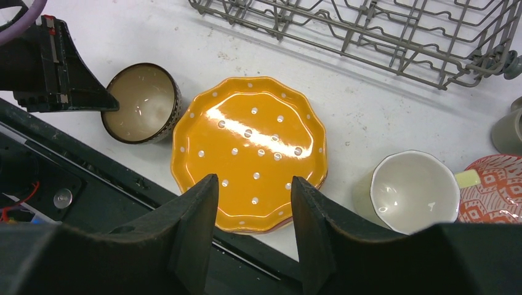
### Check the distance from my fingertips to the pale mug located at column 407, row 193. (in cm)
23.9 cm.

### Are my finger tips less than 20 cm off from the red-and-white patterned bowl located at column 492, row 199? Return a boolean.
False

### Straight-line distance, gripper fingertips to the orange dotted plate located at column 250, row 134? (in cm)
20.1 cm.

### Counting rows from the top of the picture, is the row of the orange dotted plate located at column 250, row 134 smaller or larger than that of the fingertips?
Smaller.

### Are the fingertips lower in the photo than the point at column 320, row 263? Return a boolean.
False.

